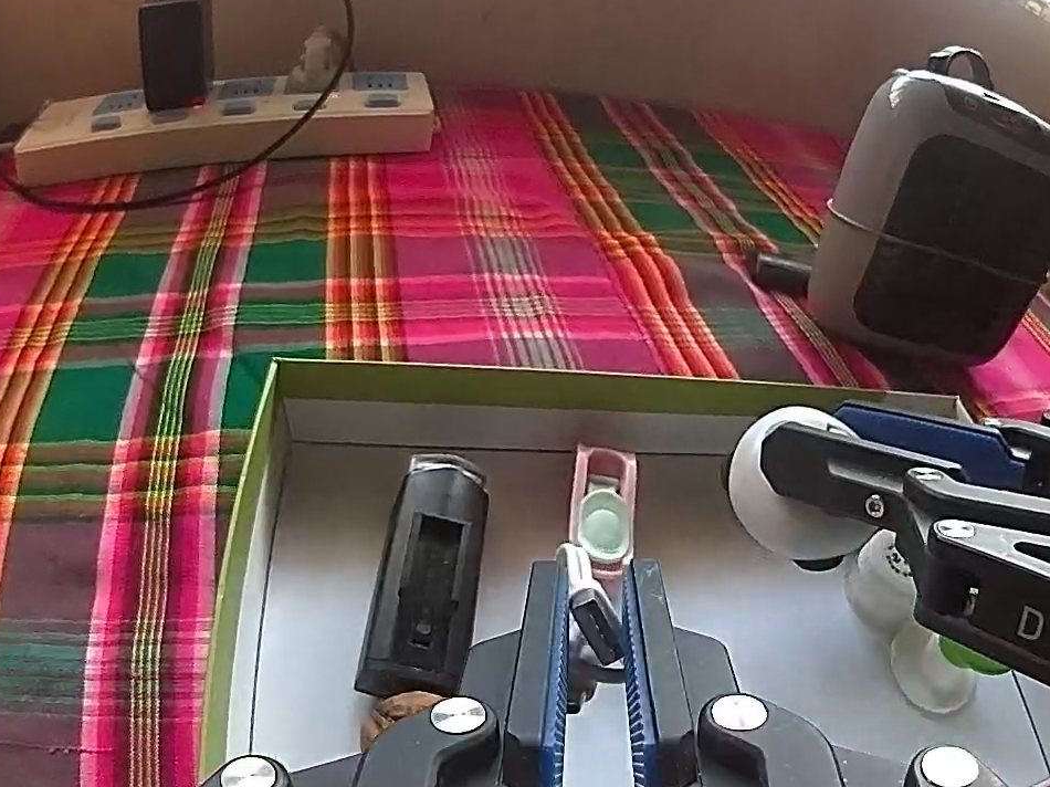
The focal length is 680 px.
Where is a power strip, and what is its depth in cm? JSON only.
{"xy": [226, 126], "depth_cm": 30.5}
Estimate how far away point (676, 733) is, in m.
0.08
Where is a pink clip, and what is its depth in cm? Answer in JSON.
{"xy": [606, 506], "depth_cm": 18.3}
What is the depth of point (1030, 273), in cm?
26.5
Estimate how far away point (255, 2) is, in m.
0.35
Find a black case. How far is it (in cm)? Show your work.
Location: (427, 573)
Edges: (379, 569), (478, 590)
Span in pixels = √((478 − 379)² + (590 − 569)²) = 101 px
Actual span ≈ 2.5 cm
Depth = focal length × actual span / span in pixels = 680 × 2.5 / 101 = 16.8 cm
